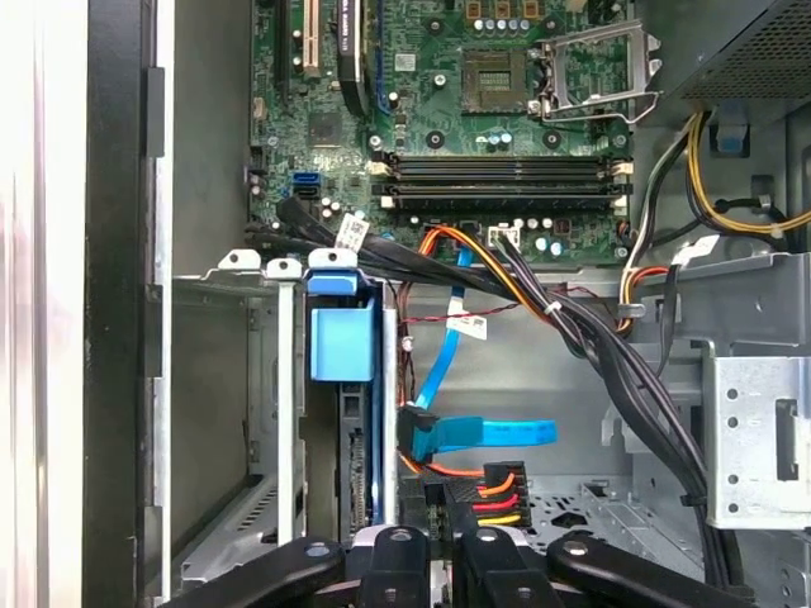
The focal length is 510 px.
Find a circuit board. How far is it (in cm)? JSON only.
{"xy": [454, 76], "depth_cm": 32.6}
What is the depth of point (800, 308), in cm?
18.0
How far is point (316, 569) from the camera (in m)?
0.099
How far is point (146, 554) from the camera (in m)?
0.171
